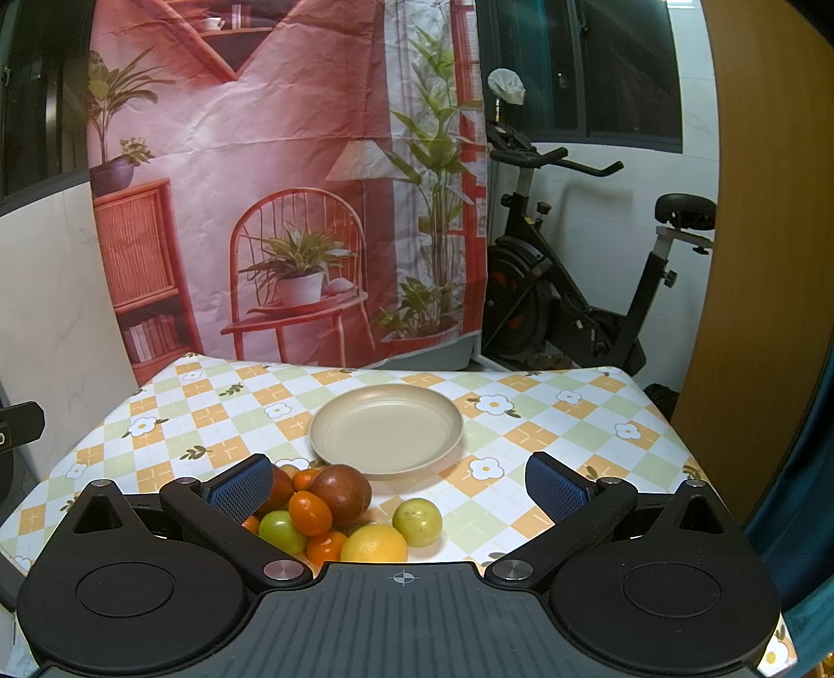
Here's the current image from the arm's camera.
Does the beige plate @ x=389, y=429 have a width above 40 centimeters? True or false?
false
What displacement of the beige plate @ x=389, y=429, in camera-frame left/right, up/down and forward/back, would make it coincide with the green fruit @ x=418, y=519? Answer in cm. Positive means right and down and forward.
+3.0, +5.3, -18.2
